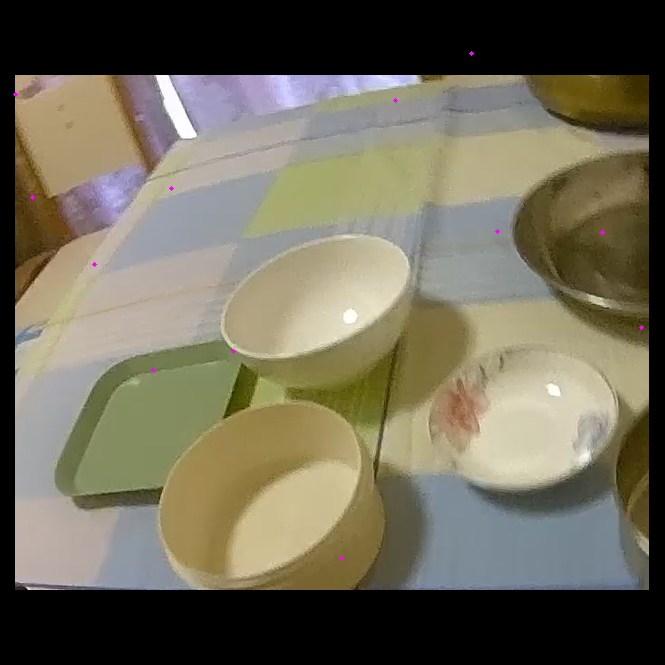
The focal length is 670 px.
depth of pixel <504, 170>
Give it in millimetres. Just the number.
613
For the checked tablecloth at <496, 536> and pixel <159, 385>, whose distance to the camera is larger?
pixel <159, 385>
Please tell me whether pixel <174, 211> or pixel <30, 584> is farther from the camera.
pixel <174, 211>
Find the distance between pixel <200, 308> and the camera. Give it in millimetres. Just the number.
592
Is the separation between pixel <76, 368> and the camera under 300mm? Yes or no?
no
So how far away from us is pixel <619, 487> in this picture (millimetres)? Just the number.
270
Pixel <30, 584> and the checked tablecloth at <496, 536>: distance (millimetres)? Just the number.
313
